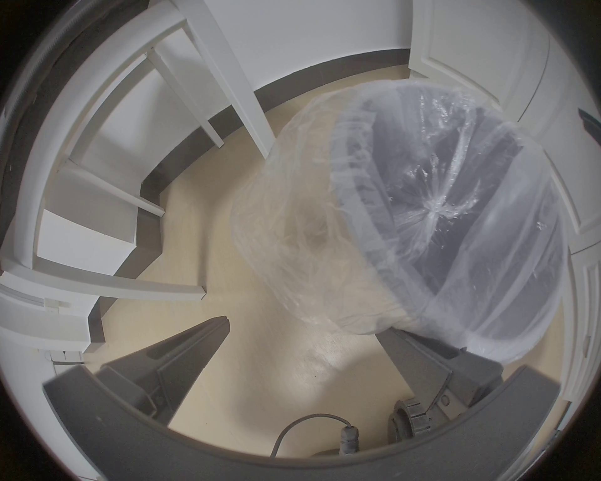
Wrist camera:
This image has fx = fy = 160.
**Question:** Is point (339, 369) farther from the camera than point (208, 122)?
**Answer:** no

**Question:** How distant is point (202, 338) from point (264, 349)?
**Answer:** ~28.1 cm

**Question:** Which one is farther, camera-wise: point (177, 202) or point (273, 319)?
**Answer:** point (177, 202)

**Question:** Determine whether point (202, 338) is positioned at a distance of less than 3 cm from the camera.
**Answer:** no

**Question:** Determine whether point (264, 349) is positioned farther from the camera than point (179, 204).
**Answer:** no

**Question:** How far is it from point (273, 319) over to point (179, 204)?
**Answer:** ~48.4 cm

**Question:** Estimate the distance that separates point (177, 202) and point (339, 369).
**Answer:** ~66.2 cm

